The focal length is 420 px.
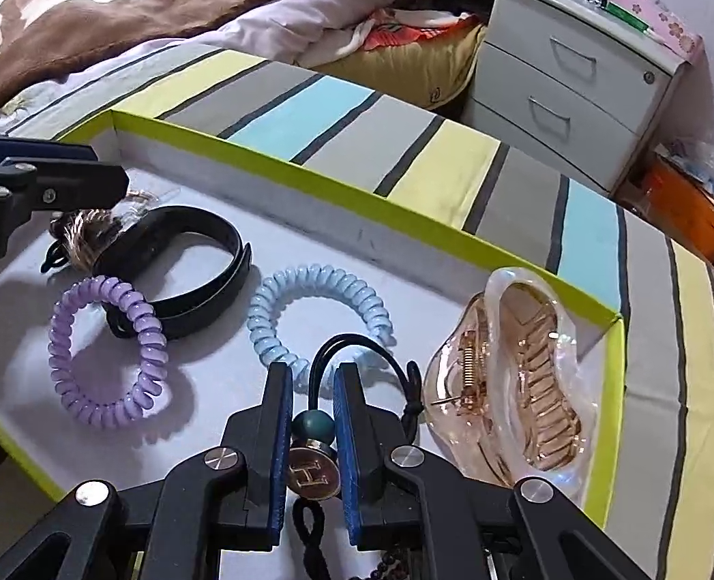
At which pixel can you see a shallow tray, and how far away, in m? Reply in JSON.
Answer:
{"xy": [366, 236], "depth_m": 0.183}

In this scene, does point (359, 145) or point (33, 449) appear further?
point (359, 145)

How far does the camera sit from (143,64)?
29.3cm

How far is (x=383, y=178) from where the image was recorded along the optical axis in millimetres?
237

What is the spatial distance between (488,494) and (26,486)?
5.89 inches

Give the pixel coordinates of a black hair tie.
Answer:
[360,354]

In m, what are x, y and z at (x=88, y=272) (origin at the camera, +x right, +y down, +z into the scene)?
(-0.114, -0.007, 0.153)

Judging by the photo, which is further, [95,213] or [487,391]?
[95,213]

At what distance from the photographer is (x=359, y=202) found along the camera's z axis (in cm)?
17.4

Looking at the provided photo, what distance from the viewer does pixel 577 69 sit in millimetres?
644

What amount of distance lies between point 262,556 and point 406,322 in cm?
10.6

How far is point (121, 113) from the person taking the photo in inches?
7.45

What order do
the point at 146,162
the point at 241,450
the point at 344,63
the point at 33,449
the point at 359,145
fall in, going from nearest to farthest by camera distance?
1. the point at 241,450
2. the point at 33,449
3. the point at 146,162
4. the point at 359,145
5. the point at 344,63

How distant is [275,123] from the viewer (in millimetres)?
257

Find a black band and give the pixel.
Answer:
(189, 265)

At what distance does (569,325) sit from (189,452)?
14.2cm

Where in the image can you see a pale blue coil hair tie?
[319, 313]

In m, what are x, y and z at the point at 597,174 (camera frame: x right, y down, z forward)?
(0.497, -0.225, 0.731)

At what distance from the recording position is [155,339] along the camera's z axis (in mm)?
123

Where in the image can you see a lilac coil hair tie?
[108, 350]

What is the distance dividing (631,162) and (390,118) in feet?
2.313

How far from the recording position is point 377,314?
165 mm
